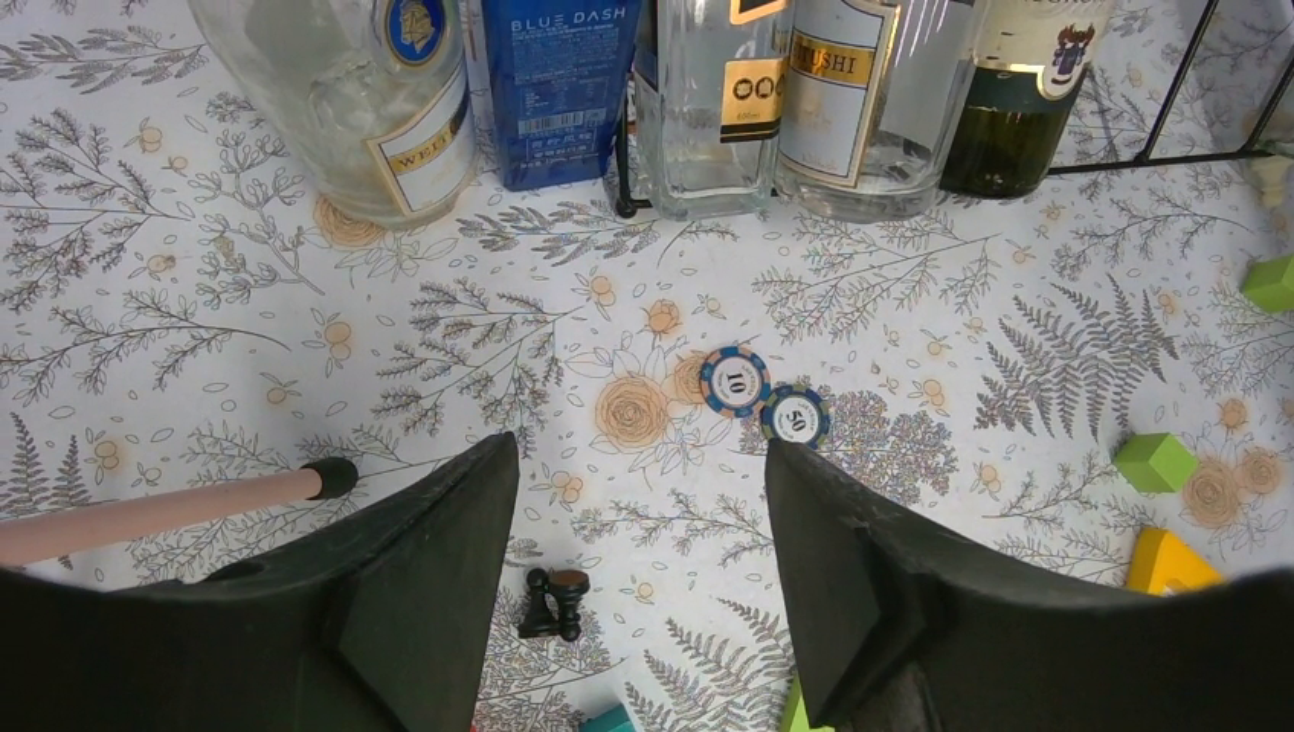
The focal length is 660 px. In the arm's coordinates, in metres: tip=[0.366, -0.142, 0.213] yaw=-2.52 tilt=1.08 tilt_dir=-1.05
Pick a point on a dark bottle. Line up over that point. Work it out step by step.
Dark bottle: at (1035, 46)
Where the gripper would land: (578, 485)
Gap right in the image ~ 0.204 m
Gap up in the image ~ 0.203 m
Image right, in the arm's axes = (cos(yaw), sin(yaw)) = (cos(-2.52), sin(-2.52)) = (-0.813, -0.582)
Image up, in the arm's axes = (-sin(yaw), cos(yaw)) = (0.582, -0.813)
Move = gap right * image right + gap up * image up = 0.204 * (-0.813, -0.582) + 0.203 * (0.582, -0.813) = (-0.048, -0.284) m
Target = tip + move = (0.366, -0.142) + (-0.048, -0.284) = (0.318, -0.426) m
Length of the move = sqrt((-0.048)**2 + (-0.284)**2) = 0.288 m
Lined up to begin with (within 0.02 m)? 0.288 >= 0.02, so no
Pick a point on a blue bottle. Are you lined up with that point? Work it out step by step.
Blue bottle: at (559, 41)
Where the gripper would land: (578, 485)
Gap right in the image ~ -0.020 m
Gap up in the image ~ 0.158 m
Image right, in the arm's axes = (cos(yaw), sin(yaw)) = (cos(-2.52), sin(-2.52)) = (-0.813, -0.582)
Image up, in the arm's axes = (-sin(yaw), cos(yaw)) = (0.582, -0.813)
Move = gap right * image right + gap up * image up = -0.020 * (-0.813, -0.582) + 0.158 * (0.582, -0.813) = (0.108, -0.117) m
Target = tip + move = (0.366, -0.142) + (0.108, -0.117) = (0.474, -0.259) m
Length of the move = sqrt(0.108**2 + (-0.117)**2) = 0.159 m
Lined up (within 0.02 m)? 0.159 >= 0.02, so no
